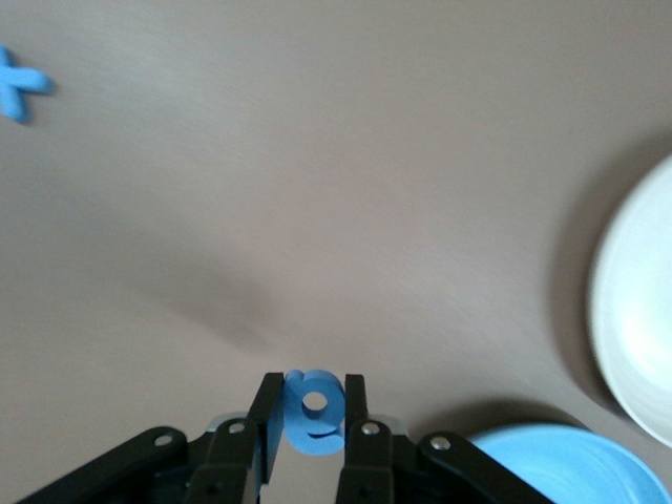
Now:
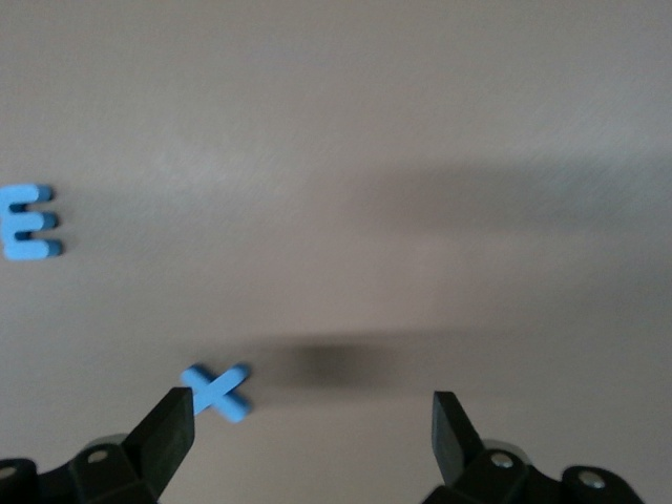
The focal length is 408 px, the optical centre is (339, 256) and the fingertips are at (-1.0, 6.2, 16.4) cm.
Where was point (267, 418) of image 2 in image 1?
[38, 139]
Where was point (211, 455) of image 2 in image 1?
out of view
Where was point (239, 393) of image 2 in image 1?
[28, 98]
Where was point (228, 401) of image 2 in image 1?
[11, 94]
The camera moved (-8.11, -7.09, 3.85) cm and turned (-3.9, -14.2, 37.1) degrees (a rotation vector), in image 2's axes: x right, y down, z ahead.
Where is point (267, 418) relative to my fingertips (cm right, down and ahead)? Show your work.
Match in image 1: (38, 139)
Lens distortion: small
Corrected for the turn = (38, 139) rotated by (3.9, 14.2, -37.1) degrees = (151, 279)
Shift in y = 279 - 418 = -139 px
Pixels from centre = 279 - 256 = 23 px
Depth = (focal length * move down - pixels from centre * move ahead) / shift = (408 * (-7.09) - 23 * 3.85) / (-139) = (-2892.72 - 88.55) / (-139) = -2981.27 / (-139) = 21.4 cm
Right of the camera = (x - centre x) * depth / focal length = (267 - 339) * 21.4 / 408 = -3.8 cm
Down from the camera = (y - centre y) * depth / focal length = (418 - 256) * 21.4 / 408 = 8.5 cm
From the fingertips = (right, down, depth) - fingertips = (-3.8, 8.5, 21.4) - (-1.0, 6.2, 16.4) = (-2.8, 2.3, 5.0) cm
Is that point where the fingertips would close? no
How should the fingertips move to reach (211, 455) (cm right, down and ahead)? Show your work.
Match in image 1: out of view, so can't triangulate
Depth ~ 22.1 cm
Right of the camera = (x - centre x) * depth / focal length = (211 - 339) * 22.1 / 408 = -6.9 cm
Down from the camera = (y - centre y) * depth / focal length = (455 - 256) * 22.1 / 408 = 10.8 cm
From the fingertips = (right, down, depth) - fingertips = (-6.9, 10.8, 22.1) - (-1.0, 6.2, 16.4) = (-5.9, 4.6, 5.7) cm
Is that point where the fingertips would close? no
